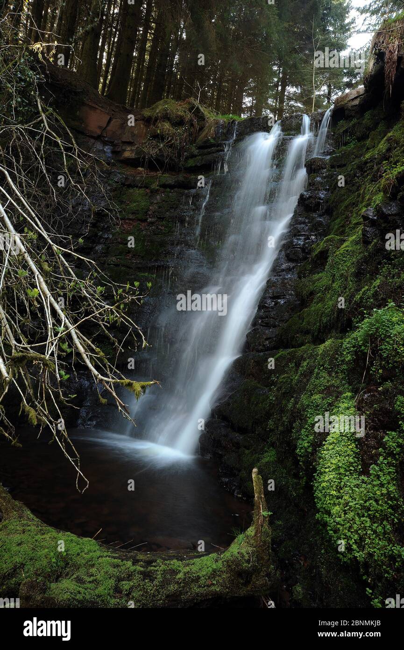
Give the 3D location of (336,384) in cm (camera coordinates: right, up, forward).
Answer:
(142, -63, 403)

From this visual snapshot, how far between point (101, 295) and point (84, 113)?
580cm

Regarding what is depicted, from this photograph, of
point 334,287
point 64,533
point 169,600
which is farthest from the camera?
point 334,287

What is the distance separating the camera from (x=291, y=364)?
17.1 ft

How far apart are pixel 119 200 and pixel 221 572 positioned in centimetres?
976

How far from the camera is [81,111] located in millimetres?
10703

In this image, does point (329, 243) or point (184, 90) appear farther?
point (184, 90)

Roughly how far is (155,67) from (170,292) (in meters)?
10.0

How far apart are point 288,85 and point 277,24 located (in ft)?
18.2

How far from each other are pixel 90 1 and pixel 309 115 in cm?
753

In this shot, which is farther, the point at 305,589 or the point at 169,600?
the point at 305,589

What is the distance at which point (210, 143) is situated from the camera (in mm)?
11289

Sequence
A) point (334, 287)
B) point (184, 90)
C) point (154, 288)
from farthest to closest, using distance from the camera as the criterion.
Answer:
point (184, 90) → point (154, 288) → point (334, 287)

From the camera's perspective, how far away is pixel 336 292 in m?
5.10

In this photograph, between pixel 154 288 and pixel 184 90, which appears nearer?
pixel 154 288

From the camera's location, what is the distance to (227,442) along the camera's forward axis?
19.3 feet

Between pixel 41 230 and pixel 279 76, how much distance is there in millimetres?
17892

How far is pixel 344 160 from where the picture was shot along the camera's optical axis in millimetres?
8117

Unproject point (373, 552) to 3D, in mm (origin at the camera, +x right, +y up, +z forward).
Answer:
(1285, -1707, 2842)

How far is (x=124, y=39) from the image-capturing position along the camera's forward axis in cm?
1280

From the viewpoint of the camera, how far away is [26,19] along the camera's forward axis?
746cm

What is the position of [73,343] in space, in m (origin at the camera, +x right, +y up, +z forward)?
(-1.23, -0.18, 3.62)

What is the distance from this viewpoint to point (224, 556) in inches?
120
